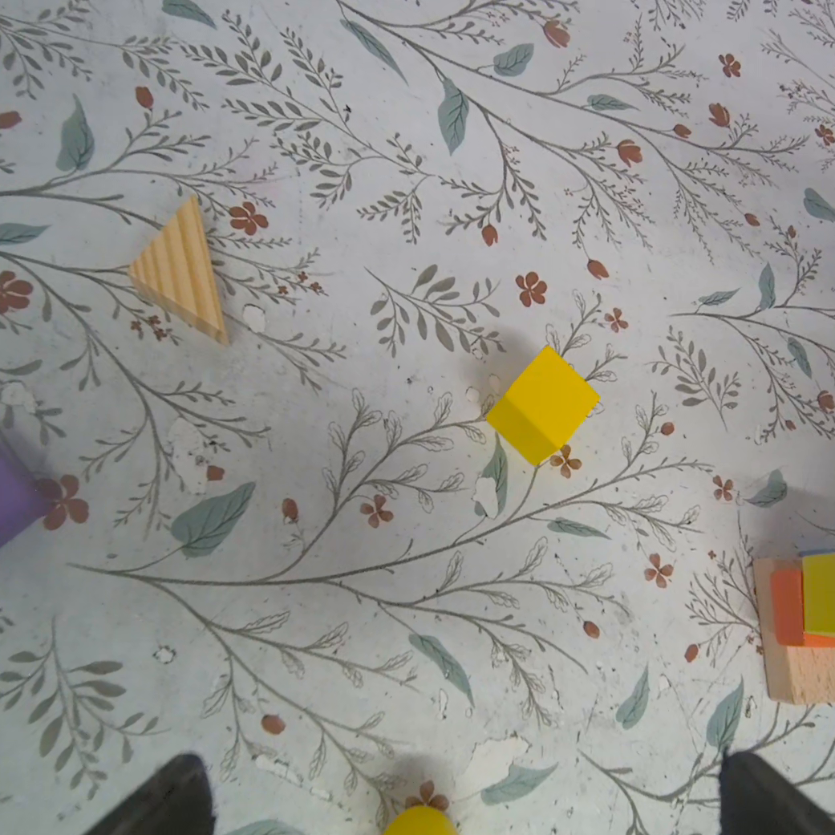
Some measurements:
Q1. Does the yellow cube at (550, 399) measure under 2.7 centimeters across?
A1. no

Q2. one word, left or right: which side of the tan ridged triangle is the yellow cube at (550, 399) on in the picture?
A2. right

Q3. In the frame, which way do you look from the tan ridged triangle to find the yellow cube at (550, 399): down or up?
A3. down

